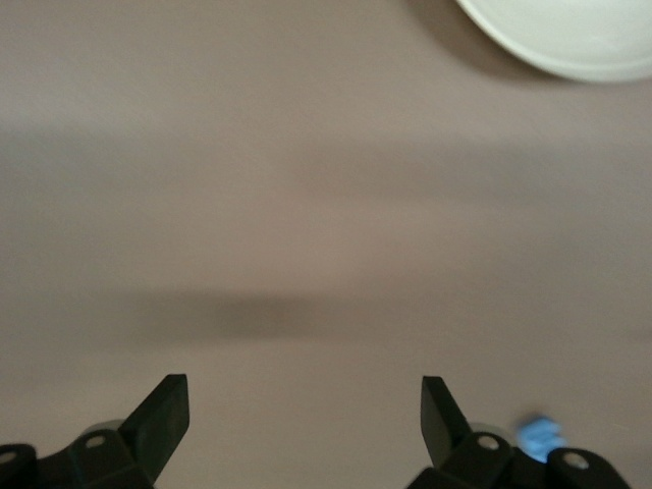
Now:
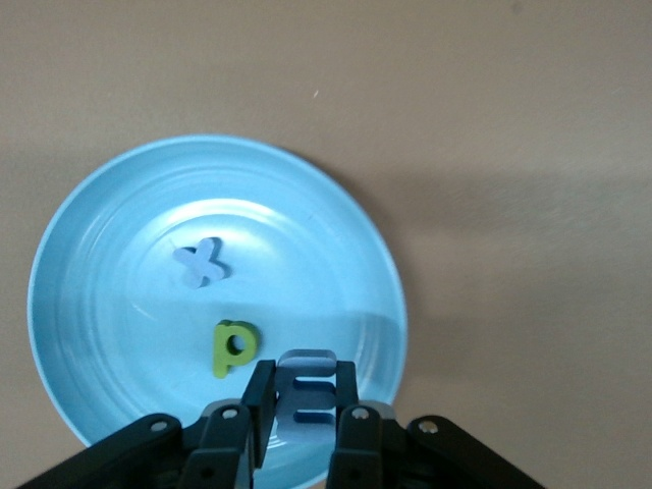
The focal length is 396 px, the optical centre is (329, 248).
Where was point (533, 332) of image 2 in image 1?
[26, 92]
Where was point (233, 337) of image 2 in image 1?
out of view
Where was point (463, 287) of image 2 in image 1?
out of view
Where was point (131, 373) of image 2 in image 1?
out of view
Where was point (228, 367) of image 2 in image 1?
out of view
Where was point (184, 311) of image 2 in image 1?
out of view
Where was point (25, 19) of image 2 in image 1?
out of view
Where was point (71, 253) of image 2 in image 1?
out of view
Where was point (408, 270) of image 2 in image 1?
out of view
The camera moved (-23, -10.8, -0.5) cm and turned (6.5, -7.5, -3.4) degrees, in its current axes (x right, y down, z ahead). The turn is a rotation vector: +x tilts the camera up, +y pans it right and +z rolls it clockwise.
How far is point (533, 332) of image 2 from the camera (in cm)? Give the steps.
Same point in image 1: (26, 92)
Lens distortion: small
Without the rotation = (26, 92) rotated by (-6.5, 7.5, 3.4) degrees = (117, 138)
Disparity in x = 117 - 533 = -416 px
Pixels from centre = 117 - 329 = -212 px
Depth = (focal length * move right - pixels from centre * move ahead) / disparity = (396 * (-23) - (-212) * (-0.5)) / (-416) = (-9108 - 106) / (-416) = -9214 / (-416) = 22.1 cm
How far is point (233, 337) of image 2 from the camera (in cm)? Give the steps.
Same point in image 1: out of view, so can't triangulate
Depth by eye: about 22.0 cm
